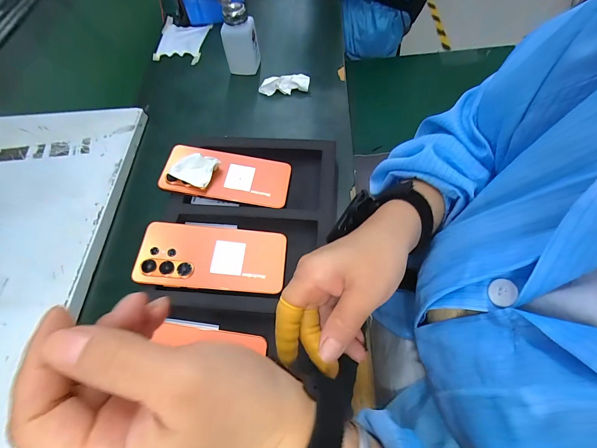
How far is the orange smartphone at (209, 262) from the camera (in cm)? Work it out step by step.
Opposite edges: (138, 251), (285, 263)
True span across the view ~ 17.6 cm
Span in pixels = sqrt((285 - 138)**2 + (263 - 251)**2) = 147 px
Focal length ~ 290 px
Depth = focal length * true span / span in pixels = 290 * 17.6 / 147 = 34.7 cm
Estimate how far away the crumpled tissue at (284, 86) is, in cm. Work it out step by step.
Opposite edges: (258, 88), (309, 83)
True span across the view ~ 9.2 cm
Span in pixels = sqrt((309 - 258)**2 + (88 - 83)**2) = 51 px
Depth = focal length * true span / span in pixels = 290 * 9.2 / 51 = 52.3 cm
